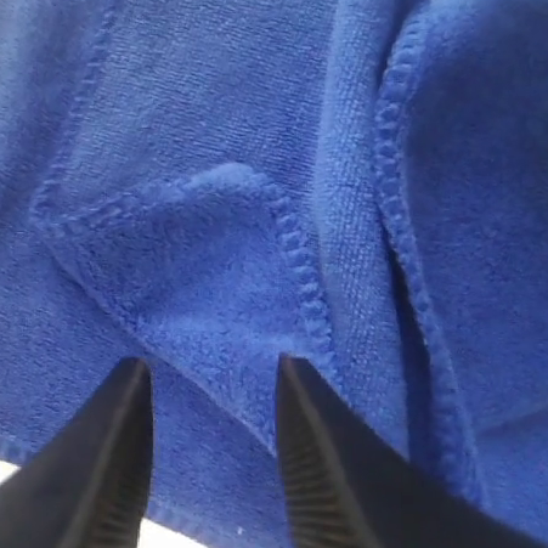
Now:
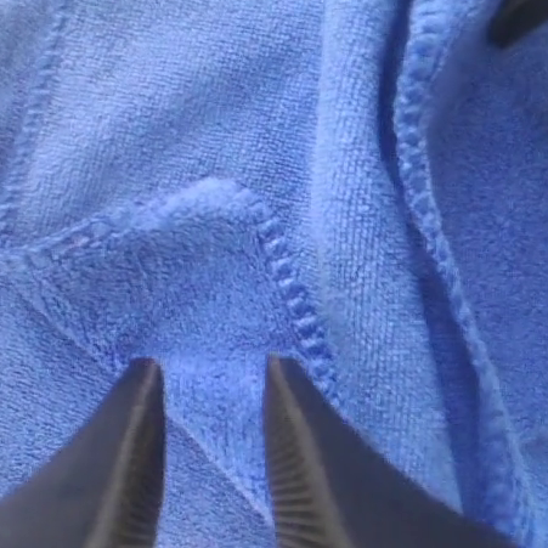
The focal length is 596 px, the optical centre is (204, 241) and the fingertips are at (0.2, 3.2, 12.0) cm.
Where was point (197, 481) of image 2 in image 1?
[198, 441]
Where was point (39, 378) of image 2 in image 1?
[64, 338]
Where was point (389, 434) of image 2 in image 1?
[372, 396]
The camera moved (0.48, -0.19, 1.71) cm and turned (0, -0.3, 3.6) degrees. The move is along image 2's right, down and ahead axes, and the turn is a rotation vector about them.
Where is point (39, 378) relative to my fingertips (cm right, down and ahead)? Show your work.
Match in image 1: (64, 338)
Lens distortion: small
Without the rotation = (64, 338) rotated by (0, 0.3, -3.6) degrees = (74, 346)
Shift in x = 74 − 39 = 35 px
Pixels from centre = 74 − 204 = -130 px
Depth = (focal length × move right − pixels from centre × move ahead) / shift = (596 × 0.48 − (-130) × 1.71) / 35 = (286.08 − (-222.3)) / 35 = 508.38 / 35 = 14.5 cm
Right of the camera = (x − centre x) × depth / focal length = (39 − 204) × 14.5 / 596 = -4.0 cm
Down from the camera = (y − centre y) × depth / focal length = (378 − 241) × 14.5 / 596 = 3.3 cm
Offset = (right, down, depth) − fingertips = (-4.0, 3.3, 14.5) − (0.2, 3.2, 12.0) = (-4.2, 0.1, 2.5) cm
Between the fingers? no
